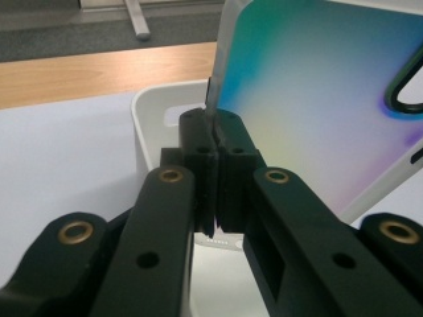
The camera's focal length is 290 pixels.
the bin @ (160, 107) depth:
20.6 cm.
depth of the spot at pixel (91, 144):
26.2 cm.
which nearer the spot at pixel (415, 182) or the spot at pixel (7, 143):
The spot at pixel (7, 143).
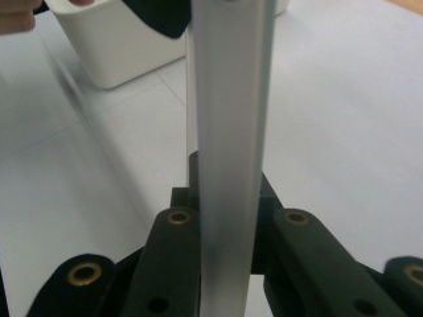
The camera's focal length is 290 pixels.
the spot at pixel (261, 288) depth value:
19.4 cm.
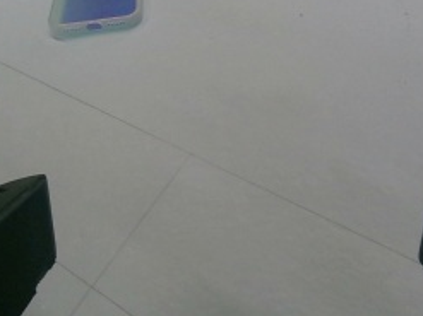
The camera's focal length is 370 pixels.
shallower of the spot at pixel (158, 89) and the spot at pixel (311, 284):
The spot at pixel (311, 284).
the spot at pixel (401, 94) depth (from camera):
23.4 cm.
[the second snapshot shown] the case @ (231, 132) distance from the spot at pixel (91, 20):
24.0 cm.
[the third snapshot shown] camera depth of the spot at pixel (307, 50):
26.2 cm.
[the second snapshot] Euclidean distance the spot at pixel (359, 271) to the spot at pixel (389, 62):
32.2 cm.
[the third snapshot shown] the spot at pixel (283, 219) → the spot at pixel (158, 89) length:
12.3 cm.
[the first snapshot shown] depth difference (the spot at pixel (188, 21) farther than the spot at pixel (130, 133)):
125.1 cm.
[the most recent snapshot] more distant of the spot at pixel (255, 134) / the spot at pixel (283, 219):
The spot at pixel (255, 134).
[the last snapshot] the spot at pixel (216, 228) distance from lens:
19.8 cm.
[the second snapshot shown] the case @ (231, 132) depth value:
5.9 cm.
